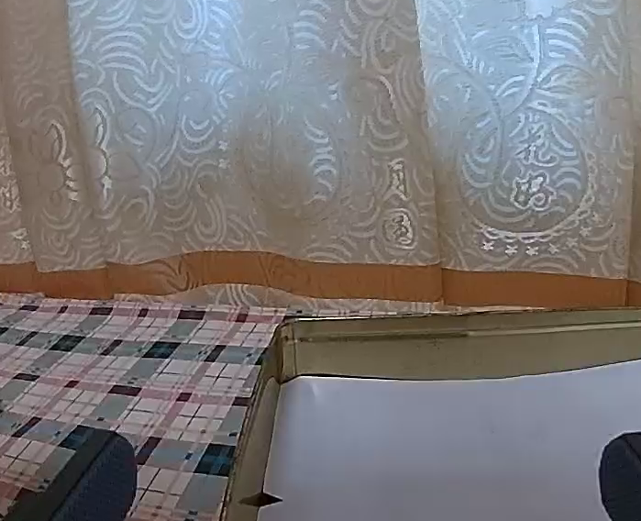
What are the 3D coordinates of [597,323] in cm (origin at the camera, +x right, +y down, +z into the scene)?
(16.7, 3.8, 31.1)

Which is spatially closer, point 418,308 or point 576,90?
point 576,90

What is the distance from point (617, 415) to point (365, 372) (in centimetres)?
14.7

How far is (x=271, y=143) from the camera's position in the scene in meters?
0.426

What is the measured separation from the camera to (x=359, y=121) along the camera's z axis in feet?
1.265

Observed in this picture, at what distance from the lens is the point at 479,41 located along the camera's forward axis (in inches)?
13.98

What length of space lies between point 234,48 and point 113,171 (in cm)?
13.8

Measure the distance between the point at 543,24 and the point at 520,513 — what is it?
0.987 feet

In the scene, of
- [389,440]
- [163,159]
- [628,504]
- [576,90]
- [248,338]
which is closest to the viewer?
[628,504]

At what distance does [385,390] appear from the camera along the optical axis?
310 millimetres

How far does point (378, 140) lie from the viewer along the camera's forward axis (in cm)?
38.8

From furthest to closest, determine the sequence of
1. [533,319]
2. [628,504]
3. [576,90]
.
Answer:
[576,90] → [533,319] → [628,504]

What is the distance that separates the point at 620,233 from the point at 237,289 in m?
0.311

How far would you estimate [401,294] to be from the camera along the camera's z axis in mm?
434

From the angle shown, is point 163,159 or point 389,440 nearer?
point 389,440

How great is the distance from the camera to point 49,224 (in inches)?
18.37

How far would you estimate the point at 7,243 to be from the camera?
0.490 meters

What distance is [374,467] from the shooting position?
0.831 ft

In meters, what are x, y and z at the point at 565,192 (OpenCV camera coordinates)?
(0.175, -0.050, 0.377)

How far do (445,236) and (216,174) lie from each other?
18.9cm

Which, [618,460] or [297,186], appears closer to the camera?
[618,460]

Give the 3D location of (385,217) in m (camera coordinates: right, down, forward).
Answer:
(0.048, -0.032, 0.415)

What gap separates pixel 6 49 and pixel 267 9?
9.02 inches
